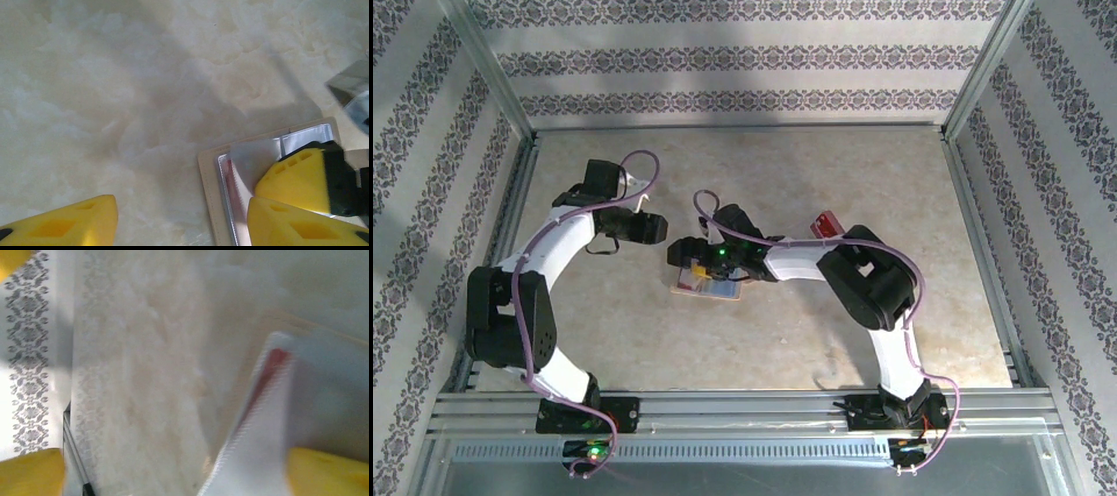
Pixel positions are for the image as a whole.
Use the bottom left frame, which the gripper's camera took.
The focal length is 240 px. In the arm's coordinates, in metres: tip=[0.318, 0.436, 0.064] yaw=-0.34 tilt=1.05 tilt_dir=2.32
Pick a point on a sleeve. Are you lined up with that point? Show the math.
Sleeve: pixel (267, 465)
Going straight down, the gripper lands at: (259, 437)
Gap right in the picture ≈ 0.005 m
Gap up in the picture ≈ -0.013 m
Picture right, in the arm's axes = (cos(yaw), sin(yaw)) = (cos(-0.34), sin(-0.34)) = (0.943, -0.333)
Picture up, in the arm's axes = (-sin(yaw), cos(yaw)) = (0.333, 0.943)
Move = gap right × picture right + gap up × picture up = 0.005 × (0.943, -0.333) + (-0.013) × (0.333, 0.943) = (0.000, -0.014) m
Target = tip + move = (0.318, 0.436) + (0.000, -0.014) = (0.318, 0.422) m
Distance to move = √(0.000² + (-0.014)²) = 0.014 m
Lined up (within 0.02 m)? 0.014 < 0.02, so yes
